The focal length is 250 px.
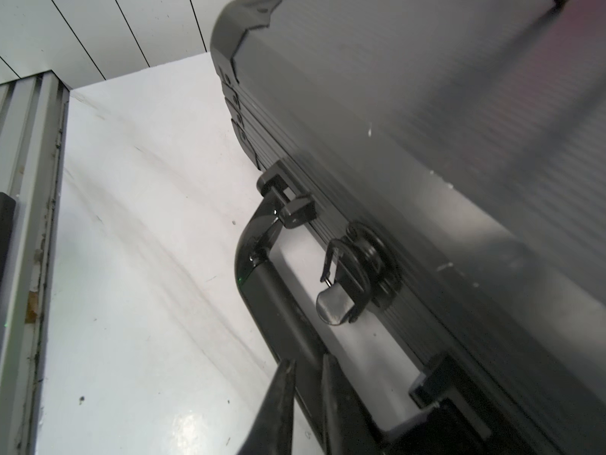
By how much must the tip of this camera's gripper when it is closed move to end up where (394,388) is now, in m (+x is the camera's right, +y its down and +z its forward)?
(0.046, 0.030, 0.041)

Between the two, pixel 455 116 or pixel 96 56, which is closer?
pixel 455 116

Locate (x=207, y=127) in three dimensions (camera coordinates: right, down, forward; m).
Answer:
(-0.099, -0.097, 0.268)

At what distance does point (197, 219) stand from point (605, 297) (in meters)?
0.215

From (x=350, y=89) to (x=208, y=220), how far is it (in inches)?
5.83

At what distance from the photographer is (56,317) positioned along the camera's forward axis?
0.168 meters

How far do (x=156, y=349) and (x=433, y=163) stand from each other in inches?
6.78

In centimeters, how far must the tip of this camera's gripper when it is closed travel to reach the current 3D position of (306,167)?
7.5

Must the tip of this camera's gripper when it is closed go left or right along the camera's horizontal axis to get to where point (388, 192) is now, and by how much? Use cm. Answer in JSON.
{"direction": "right", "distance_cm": 2.4}

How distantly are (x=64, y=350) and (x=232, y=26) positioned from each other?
0.663 feet

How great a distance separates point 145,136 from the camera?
266 millimetres

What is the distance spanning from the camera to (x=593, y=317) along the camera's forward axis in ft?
0.185

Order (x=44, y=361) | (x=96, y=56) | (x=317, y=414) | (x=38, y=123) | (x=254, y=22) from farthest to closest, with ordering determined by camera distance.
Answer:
(x=96, y=56) → (x=38, y=123) → (x=44, y=361) → (x=254, y=22) → (x=317, y=414)

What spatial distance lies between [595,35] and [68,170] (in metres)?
0.363

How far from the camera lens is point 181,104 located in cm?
29.6

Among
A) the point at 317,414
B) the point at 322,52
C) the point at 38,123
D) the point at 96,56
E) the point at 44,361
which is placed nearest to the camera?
the point at 317,414

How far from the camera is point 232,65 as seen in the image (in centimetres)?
13.8

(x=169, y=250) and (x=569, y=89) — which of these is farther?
(x=169, y=250)

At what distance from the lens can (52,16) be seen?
11.88 inches

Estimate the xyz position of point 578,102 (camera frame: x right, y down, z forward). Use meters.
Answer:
(0.087, -0.037, 0.078)

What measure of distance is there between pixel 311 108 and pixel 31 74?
0.441 m

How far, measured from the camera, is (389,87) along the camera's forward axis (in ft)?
0.308

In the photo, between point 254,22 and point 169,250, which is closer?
point 254,22

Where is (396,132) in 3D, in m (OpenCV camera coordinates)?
(0.031, -0.029, 0.084)

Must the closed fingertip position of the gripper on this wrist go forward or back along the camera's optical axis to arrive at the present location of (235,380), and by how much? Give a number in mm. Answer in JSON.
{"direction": "forward", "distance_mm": 48}

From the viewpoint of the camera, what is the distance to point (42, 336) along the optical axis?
16.3 centimetres

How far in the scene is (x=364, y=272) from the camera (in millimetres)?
87
